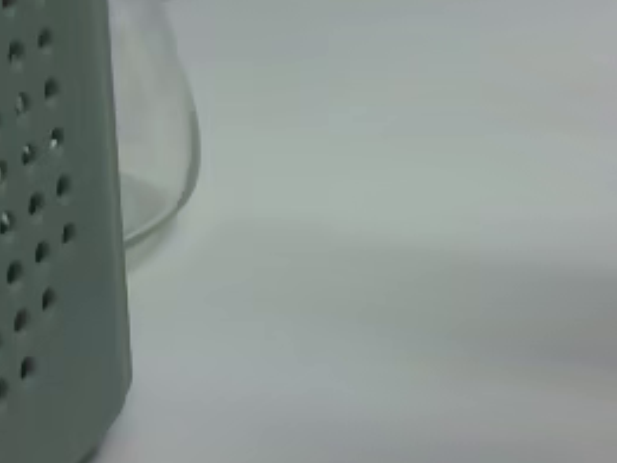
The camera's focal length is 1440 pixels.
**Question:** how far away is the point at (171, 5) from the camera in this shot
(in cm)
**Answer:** Somewhere near 73.5 centimetres.

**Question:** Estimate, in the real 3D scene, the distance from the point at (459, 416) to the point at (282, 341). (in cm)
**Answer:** Roughly 5.8 centimetres.

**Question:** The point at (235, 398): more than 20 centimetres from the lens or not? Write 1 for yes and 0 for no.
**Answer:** 1

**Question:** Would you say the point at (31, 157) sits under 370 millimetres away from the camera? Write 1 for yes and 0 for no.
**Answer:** 1

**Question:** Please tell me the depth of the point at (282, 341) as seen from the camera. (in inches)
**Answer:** Around 14.7 inches.

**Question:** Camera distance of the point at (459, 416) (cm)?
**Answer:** Looks like 33.4 centimetres.

